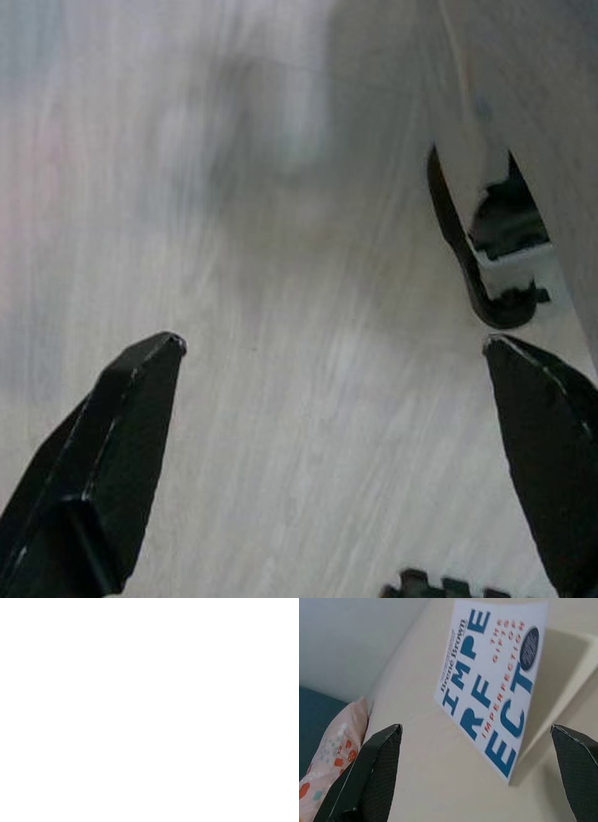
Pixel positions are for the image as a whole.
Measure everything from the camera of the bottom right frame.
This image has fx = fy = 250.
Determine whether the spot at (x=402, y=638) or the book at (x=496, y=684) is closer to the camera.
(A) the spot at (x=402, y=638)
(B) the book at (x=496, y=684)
B
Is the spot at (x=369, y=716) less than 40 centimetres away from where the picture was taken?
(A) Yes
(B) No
B
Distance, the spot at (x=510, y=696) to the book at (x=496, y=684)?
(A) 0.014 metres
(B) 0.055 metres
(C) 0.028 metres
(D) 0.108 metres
C
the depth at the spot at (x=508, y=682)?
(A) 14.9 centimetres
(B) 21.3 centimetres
B
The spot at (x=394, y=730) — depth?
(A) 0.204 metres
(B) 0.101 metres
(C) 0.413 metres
B
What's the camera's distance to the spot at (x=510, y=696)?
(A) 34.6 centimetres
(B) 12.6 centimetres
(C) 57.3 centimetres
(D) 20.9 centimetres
D
